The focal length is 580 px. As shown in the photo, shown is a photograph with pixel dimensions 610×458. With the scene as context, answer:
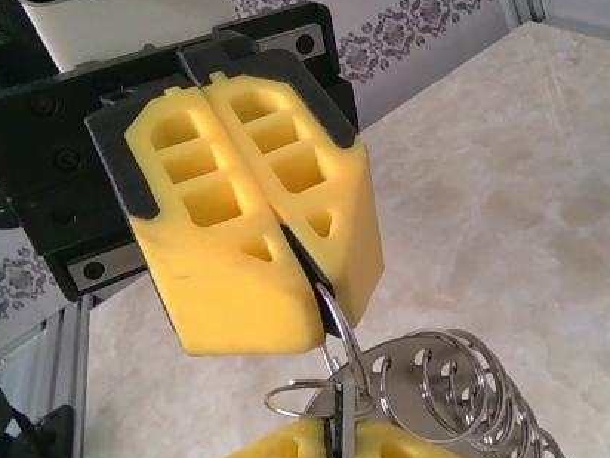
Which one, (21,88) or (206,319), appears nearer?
(206,319)

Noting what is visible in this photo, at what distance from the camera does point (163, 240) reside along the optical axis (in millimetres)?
109

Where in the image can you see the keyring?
[487, 392]

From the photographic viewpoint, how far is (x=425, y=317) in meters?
0.478

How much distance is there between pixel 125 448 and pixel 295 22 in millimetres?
484

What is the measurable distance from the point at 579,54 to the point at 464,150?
7.27 inches

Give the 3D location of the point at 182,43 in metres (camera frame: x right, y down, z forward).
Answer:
(-0.032, -0.048, 0.155)

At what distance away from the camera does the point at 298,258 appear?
109mm

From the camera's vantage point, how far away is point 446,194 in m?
0.585

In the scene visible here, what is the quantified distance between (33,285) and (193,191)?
30.13 inches

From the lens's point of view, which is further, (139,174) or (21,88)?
(21,88)

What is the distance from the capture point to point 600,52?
0.630 m

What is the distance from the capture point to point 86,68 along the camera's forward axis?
0.487ft

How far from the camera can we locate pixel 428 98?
74.9 centimetres

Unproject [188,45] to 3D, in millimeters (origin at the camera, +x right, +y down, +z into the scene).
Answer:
(-30, -48, 153)

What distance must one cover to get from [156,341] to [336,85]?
20.63 inches

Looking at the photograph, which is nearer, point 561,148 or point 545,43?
point 561,148

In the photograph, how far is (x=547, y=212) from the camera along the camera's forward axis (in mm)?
494
